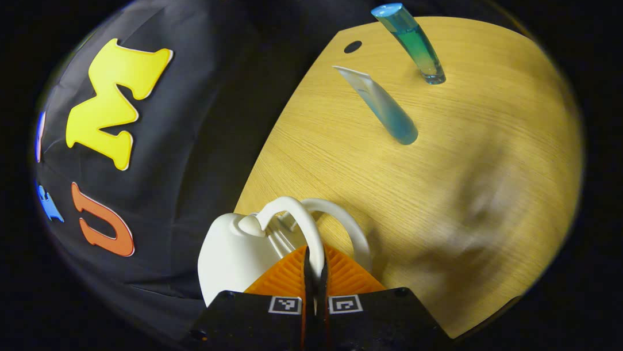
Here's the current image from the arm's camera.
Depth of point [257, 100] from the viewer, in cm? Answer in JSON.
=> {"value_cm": 40.7}
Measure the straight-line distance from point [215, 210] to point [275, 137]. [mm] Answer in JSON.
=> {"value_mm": 301}
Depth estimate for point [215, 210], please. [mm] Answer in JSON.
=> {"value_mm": 479}
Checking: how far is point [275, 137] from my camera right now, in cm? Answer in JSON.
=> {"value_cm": 43.2}
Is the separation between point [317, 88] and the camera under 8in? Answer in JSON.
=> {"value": false}
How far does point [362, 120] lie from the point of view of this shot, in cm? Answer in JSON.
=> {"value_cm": 25.5}
